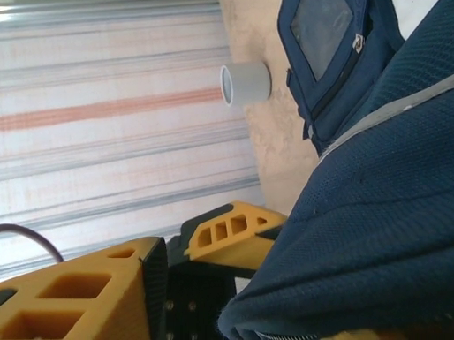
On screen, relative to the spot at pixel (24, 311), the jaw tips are higher.
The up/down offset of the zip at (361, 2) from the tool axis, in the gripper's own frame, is 5 centimeters up.
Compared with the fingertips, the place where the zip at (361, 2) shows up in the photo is higher.
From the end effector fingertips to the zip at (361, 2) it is 21 centimeters.
